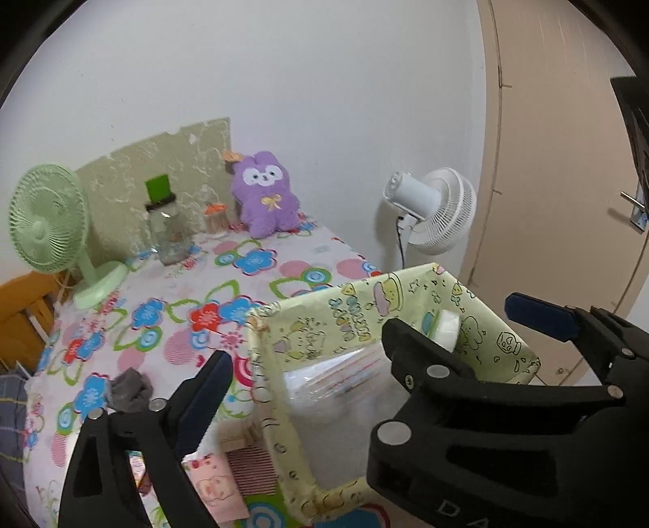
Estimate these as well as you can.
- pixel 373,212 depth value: 840mm
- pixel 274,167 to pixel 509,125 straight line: 992mm
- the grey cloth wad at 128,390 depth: 189mm
